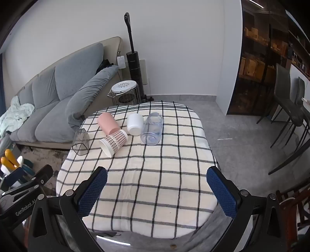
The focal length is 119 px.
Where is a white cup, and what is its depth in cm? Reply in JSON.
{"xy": [135, 124], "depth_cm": 42.8}
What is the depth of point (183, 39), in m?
0.96
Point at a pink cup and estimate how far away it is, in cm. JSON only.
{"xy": [108, 123], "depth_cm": 44.2}
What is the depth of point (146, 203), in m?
0.28
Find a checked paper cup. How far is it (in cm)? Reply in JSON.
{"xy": [114, 142], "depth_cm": 38.1}
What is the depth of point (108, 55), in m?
0.96
